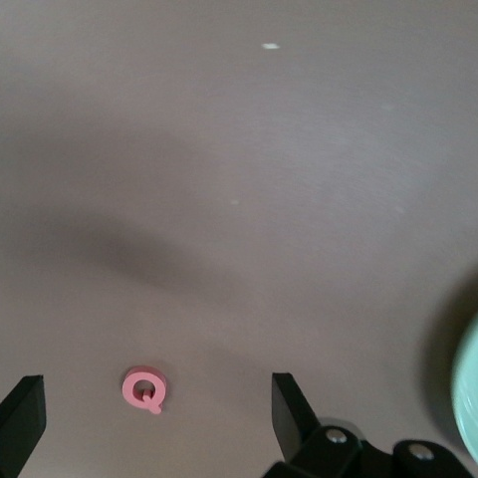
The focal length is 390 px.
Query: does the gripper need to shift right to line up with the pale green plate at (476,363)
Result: Yes
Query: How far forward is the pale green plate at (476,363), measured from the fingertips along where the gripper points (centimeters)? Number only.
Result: 10.3
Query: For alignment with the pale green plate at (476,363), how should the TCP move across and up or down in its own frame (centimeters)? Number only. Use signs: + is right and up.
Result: [22.1, -4.1]
